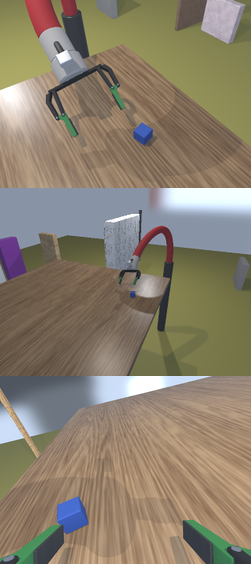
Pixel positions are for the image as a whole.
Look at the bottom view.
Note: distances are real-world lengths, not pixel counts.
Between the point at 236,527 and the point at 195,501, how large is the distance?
0.169 feet

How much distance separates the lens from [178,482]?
23.4cm

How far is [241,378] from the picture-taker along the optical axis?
0.84 metres

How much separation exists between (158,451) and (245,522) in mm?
209

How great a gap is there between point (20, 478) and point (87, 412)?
0.73 meters

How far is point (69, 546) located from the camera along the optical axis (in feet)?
0.59

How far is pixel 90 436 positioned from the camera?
1.706 feet

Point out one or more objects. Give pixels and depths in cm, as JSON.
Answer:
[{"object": "cube", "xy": [71, 515], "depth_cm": 18.2}]

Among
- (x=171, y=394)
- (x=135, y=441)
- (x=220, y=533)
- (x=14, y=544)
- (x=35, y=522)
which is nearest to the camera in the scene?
(x=220, y=533)

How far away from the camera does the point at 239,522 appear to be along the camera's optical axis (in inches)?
6.33

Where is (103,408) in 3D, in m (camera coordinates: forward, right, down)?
(0.954, -0.148, -0.411)

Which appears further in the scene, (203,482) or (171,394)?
(171,394)

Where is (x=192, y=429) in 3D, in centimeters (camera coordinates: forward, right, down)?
(39.2, 18.6, -11.2)

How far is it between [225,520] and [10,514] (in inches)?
13.14

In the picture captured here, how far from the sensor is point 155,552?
0.15m

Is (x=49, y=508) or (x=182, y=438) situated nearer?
(x=49, y=508)

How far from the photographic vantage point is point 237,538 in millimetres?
149

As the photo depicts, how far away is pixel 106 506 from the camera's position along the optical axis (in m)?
0.22
